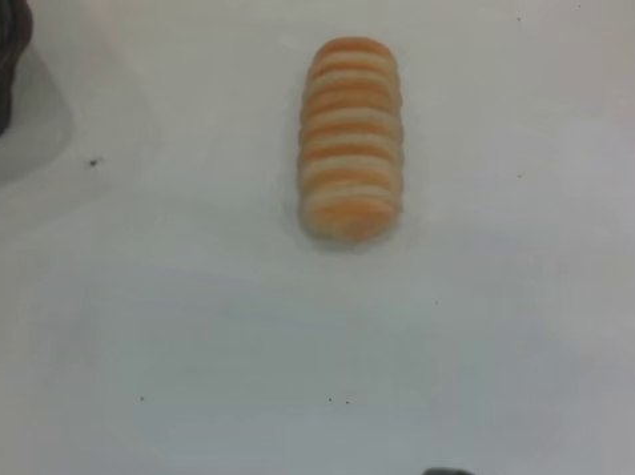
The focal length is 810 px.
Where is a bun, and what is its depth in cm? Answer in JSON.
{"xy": [348, 140], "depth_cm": 47.8}
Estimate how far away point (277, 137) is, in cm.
53.6
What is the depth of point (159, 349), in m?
0.472
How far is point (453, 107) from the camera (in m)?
0.541
